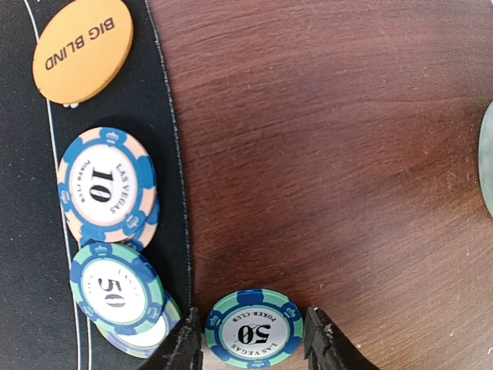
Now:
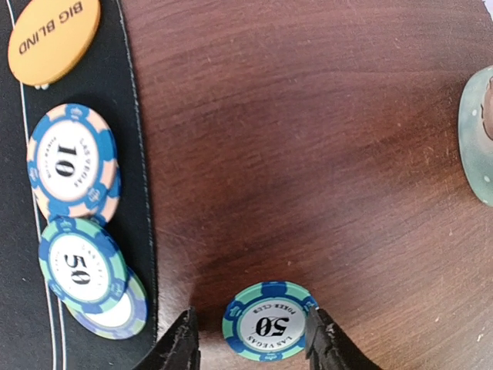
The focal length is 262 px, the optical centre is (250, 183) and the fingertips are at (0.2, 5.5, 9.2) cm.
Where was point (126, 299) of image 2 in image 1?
[162, 321]
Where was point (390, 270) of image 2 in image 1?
[412, 290]
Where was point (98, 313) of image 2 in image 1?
[131, 334]
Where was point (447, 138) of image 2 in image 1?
[468, 163]
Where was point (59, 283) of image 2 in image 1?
[91, 305]
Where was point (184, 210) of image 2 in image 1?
[223, 236]
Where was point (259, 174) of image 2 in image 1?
[298, 202]
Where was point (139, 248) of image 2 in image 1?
[177, 273]
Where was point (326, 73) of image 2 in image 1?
[361, 103]
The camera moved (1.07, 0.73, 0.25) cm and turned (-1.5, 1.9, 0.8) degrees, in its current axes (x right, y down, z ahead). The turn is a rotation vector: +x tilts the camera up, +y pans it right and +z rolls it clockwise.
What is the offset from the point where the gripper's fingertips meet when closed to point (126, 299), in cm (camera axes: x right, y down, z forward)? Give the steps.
Match in image 1: (162, 321)
Lens distortion: too large to triangulate
Depth by eye ~ 8.4 cm
Right of the camera ~ -4.6 cm
Down from the camera ~ 4.4 cm
From the fingertips = (right, down, depth) - fingertips = (-4.6, 4.4, 8.4) - (0.2, 5.5, 9.2) = (-4.8, -1.1, -0.8) cm
Between the fingers? maybe
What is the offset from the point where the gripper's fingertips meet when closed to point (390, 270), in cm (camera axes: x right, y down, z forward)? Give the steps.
Match in image 1: (412, 290)
Lens distortion: too large to triangulate
Depth by eye ~ 9.8 cm
Right of the camera ~ 6.1 cm
Down from the camera ~ 3.8 cm
From the fingertips = (right, down, depth) - fingertips = (6.1, 3.8, 9.8) - (0.2, 5.5, 9.2) = (5.9, -1.7, 0.6) cm
Between the fingers? no
